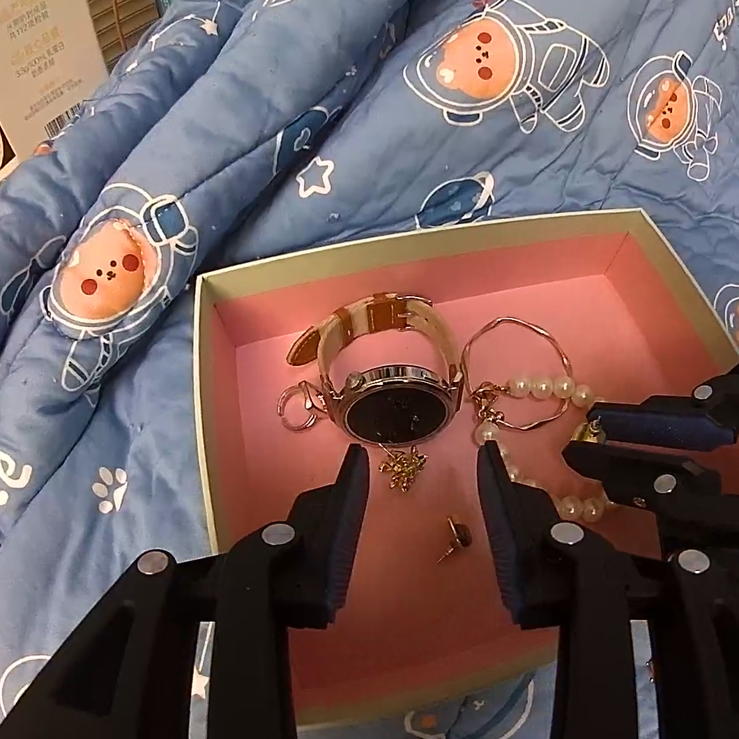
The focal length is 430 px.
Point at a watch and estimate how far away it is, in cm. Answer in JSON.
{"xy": [389, 404], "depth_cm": 14.1}
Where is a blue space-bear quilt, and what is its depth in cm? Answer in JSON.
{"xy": [404, 51], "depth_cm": 20.8}
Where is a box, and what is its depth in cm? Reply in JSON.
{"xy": [424, 630], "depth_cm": 12.6}
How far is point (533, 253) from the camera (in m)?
0.189
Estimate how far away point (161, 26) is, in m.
0.177
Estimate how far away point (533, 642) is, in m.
0.117
